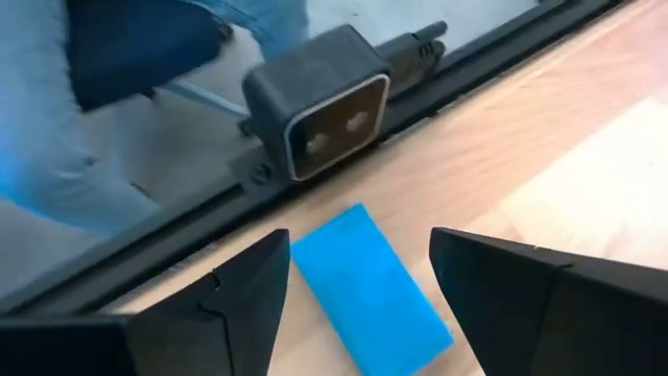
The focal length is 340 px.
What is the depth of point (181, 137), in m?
0.99
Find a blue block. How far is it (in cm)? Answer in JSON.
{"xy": [395, 335], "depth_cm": 13.3}
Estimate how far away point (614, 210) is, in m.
0.16
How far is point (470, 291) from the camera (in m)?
0.08
